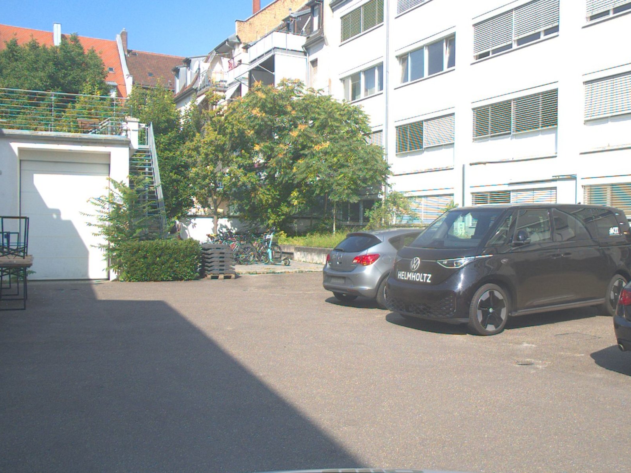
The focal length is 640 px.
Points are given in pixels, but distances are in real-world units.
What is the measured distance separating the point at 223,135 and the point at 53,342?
63.9 ft

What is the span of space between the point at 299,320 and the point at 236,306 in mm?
2252

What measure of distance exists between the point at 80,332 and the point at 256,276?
11.1 meters

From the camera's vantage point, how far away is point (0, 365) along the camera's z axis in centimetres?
685

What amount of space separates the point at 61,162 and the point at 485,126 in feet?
48.7

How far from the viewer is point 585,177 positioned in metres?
19.6

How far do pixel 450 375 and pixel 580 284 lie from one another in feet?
15.8

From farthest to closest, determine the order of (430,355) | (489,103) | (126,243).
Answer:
(489,103) → (126,243) → (430,355)

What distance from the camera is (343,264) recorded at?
40.3ft

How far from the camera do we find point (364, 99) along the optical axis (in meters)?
31.5

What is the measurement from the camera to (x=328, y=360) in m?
7.46

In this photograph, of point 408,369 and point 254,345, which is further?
point 254,345

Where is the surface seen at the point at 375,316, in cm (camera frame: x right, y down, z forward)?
(105, 133, 1108)

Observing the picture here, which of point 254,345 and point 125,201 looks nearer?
point 254,345

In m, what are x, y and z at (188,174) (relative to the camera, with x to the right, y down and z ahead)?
(-6.10, -2.82, 30.75)

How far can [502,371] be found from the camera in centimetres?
703

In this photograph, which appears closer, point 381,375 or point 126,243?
point 381,375

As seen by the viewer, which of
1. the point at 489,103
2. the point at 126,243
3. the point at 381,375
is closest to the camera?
the point at 381,375

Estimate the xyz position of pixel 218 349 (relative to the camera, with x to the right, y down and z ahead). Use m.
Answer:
(-1.20, 1.33, 7.95)

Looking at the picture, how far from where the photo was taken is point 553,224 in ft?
33.2

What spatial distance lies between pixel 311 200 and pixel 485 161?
7.68 meters

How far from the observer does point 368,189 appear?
102 feet

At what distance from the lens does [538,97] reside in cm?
2133
